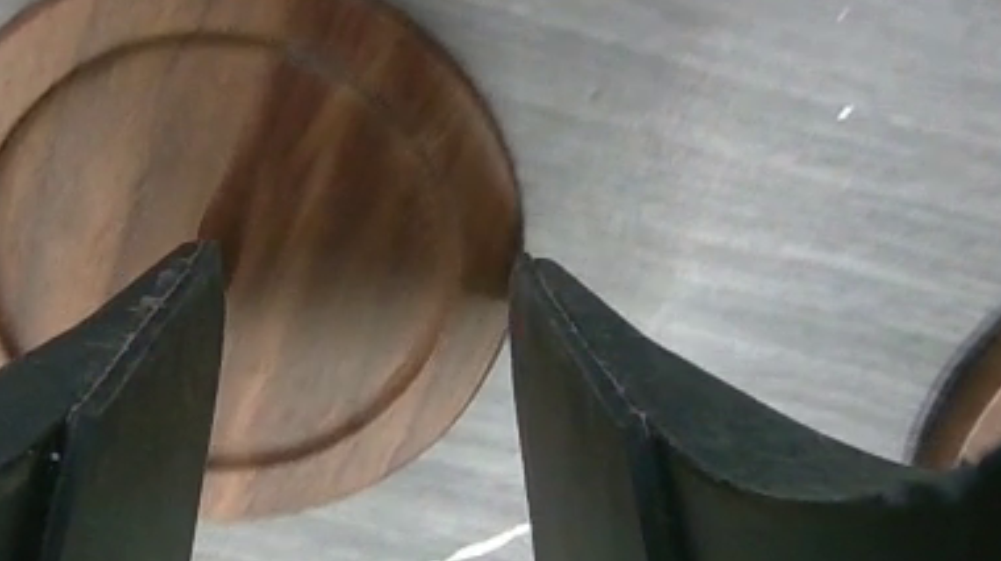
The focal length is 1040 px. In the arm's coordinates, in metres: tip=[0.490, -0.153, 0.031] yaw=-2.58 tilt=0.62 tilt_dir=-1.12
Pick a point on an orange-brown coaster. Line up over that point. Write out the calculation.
Orange-brown coaster: at (233, 98)
Going straight down, the gripper lands at: (359, 260)
Gap right in the image ≈ -0.017 m
Gap up in the image ≈ 0.025 m
Image right, in the arm's axes = (cos(yaw), sin(yaw)) = (cos(-2.58), sin(-2.58)) = (-0.846, -0.533)
Image up, in the arm's axes = (-sin(yaw), cos(yaw)) = (0.533, -0.846)
Move = gap right × image right + gap up × image up = -0.017 × (-0.846, -0.533) + 0.025 × (0.533, -0.846) = (0.028, -0.012) m
Goal = tip + move = (0.490, -0.153) + (0.028, -0.012) = (0.518, -0.165) m
Distance to move = √(0.028² + (-0.012)²) = 0.030 m
Lined up before the move (within 0.02 m)? 0.030 ≥ 0.02, so no
